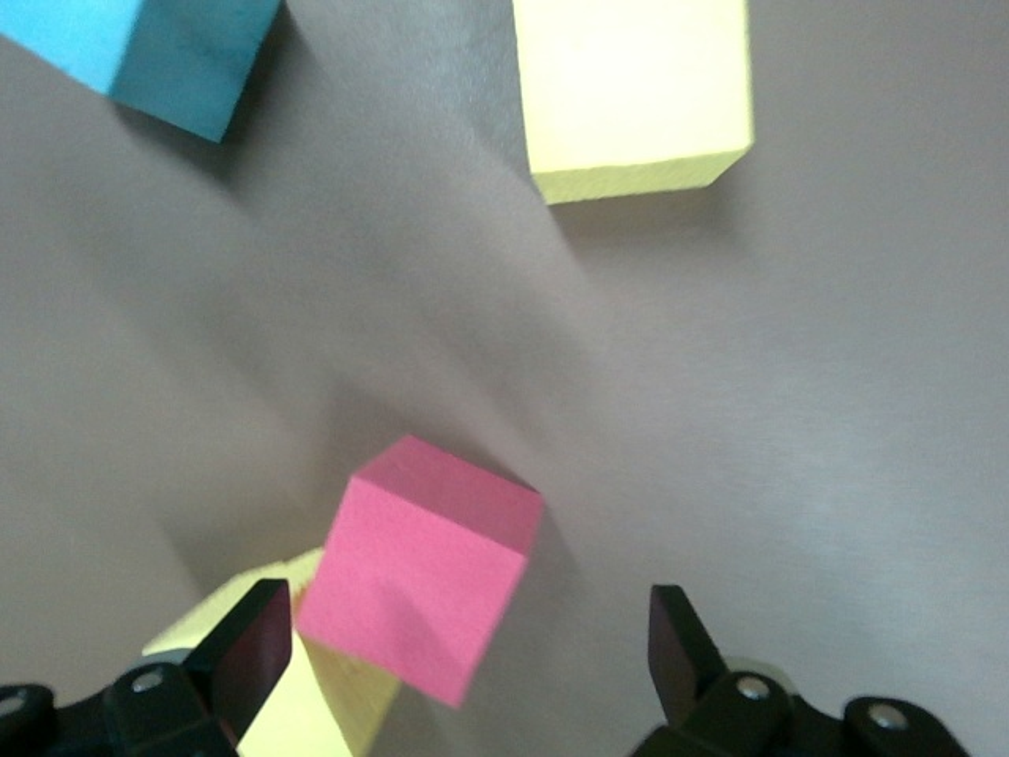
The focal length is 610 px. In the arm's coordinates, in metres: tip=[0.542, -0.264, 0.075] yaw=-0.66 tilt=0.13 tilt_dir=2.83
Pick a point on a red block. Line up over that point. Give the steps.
Red block: at (420, 560)
Going straight down, the gripper lands at: (485, 576)
Error right in the picture ~ -0.021 m
Error up in the picture ~ 0.005 m
Picture right, in the arm's axes = (cos(yaw), sin(yaw)) = (cos(-0.66), sin(-0.66)) = (0.790, -0.613)
Picture up, in the arm's axes = (-sin(yaw), cos(yaw)) = (0.613, 0.790)
Move = error right * picture right + error up * picture up = -0.021 * (0.790, -0.613) + 0.005 * (0.613, 0.790) = (-0.014, 0.017) m
Target = tip + move = (0.542, -0.264) + (-0.014, 0.017) = (0.528, -0.247) m
Length of the move = sqrt((-0.014)**2 + 0.017**2) = 0.022 m
Lined up already (within 0.02 m)? 0.022 >= 0.02, so no
